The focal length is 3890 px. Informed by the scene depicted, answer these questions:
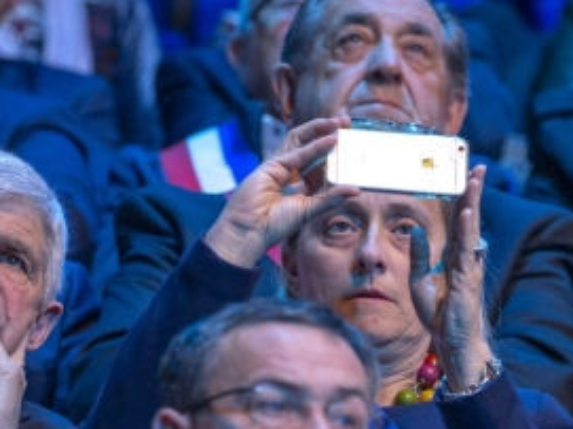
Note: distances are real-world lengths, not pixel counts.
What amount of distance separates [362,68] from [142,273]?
512 millimetres

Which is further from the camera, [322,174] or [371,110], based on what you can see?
[371,110]

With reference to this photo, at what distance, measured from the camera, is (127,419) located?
4913 mm

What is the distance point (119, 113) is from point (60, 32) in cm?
32

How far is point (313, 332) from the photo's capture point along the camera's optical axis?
453cm

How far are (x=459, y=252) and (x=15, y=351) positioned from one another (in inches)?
30.1

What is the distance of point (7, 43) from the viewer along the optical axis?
9.75 metres

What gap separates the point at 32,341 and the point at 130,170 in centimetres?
254

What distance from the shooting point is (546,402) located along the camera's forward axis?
5.52m

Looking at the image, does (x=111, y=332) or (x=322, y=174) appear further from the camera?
(x=111, y=332)

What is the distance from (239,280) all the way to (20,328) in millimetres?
716

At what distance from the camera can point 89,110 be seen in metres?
8.87

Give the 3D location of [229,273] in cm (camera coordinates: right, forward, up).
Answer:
(-7, 488, -7)

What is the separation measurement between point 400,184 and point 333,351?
66 centimetres

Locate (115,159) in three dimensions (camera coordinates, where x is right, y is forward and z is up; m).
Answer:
(-0.36, 8.12, 0.11)

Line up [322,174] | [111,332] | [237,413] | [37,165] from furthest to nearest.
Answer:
[37,165] → [111,332] → [322,174] → [237,413]

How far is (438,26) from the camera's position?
680 centimetres

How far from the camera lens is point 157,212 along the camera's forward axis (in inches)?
267

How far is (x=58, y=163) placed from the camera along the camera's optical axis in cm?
762

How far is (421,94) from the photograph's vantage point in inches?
261

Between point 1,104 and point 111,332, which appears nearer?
point 111,332

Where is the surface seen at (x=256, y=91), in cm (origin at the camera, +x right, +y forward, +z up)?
(-6, 814, 26)

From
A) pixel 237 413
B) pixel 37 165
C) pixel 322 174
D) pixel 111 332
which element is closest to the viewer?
pixel 237 413
